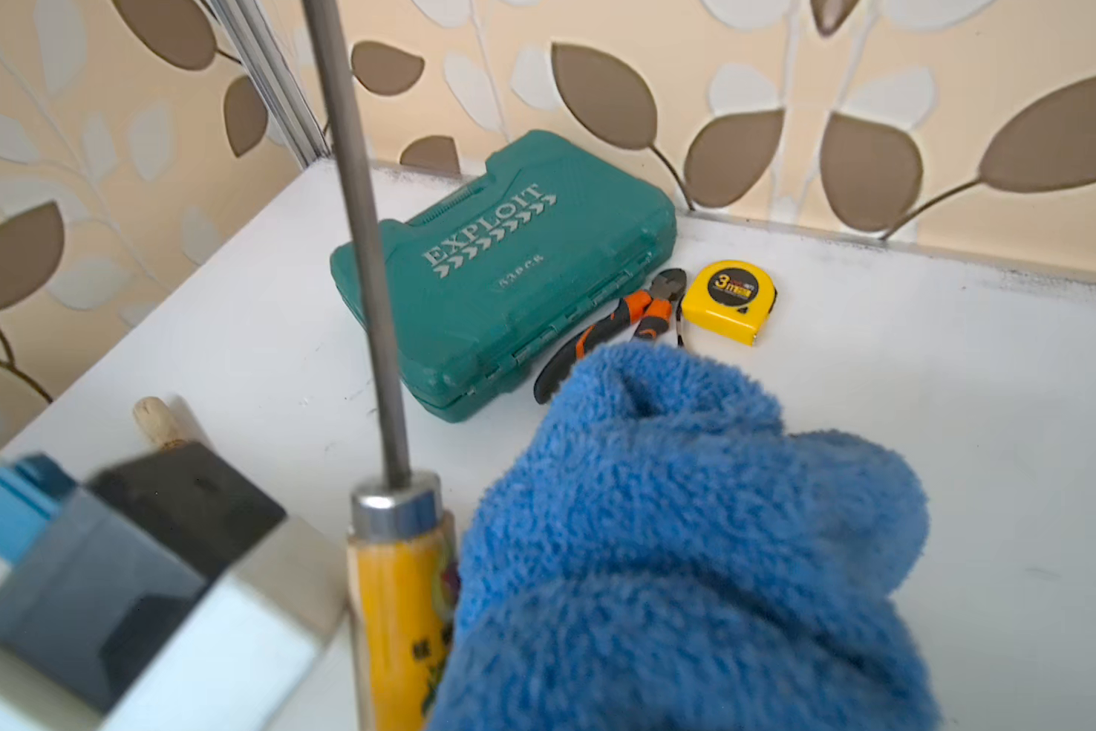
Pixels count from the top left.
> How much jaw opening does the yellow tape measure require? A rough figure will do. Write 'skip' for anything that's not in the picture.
6cm
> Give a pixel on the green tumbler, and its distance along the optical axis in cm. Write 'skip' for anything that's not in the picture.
skip
